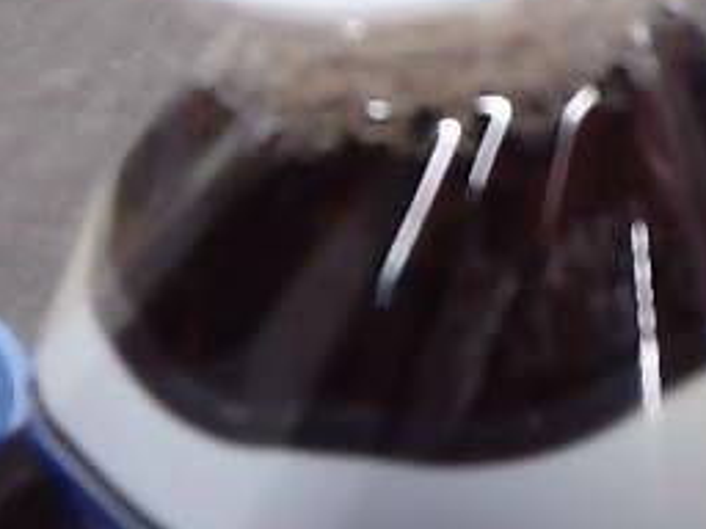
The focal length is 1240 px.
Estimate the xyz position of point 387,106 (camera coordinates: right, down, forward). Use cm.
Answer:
(0.2, -0.9, 7.0)

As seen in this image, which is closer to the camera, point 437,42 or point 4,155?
point 437,42

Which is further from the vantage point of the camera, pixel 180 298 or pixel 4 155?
pixel 4 155

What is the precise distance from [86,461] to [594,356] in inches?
1.22

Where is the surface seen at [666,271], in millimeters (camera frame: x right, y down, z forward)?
(17, 0, 67)

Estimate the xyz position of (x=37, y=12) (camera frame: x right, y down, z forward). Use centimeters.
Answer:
(-12.8, -10.3, 51.0)

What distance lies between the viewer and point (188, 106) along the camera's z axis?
0.081 metres

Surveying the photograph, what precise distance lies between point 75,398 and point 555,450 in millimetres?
30

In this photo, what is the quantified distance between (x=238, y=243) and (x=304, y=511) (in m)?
0.016

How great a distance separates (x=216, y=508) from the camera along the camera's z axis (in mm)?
69

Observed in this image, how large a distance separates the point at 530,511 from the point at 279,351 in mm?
16

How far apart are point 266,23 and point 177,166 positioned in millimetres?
12

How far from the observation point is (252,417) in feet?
0.226

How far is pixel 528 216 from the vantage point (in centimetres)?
6.8

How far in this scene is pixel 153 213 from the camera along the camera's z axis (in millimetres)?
79

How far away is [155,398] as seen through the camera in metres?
0.073

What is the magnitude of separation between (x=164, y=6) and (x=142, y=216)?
1.425 ft

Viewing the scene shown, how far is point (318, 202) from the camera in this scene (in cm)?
7.1

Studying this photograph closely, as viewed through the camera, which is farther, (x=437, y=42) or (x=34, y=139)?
(x=34, y=139)

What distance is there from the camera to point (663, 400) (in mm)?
64

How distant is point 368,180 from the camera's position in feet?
0.230
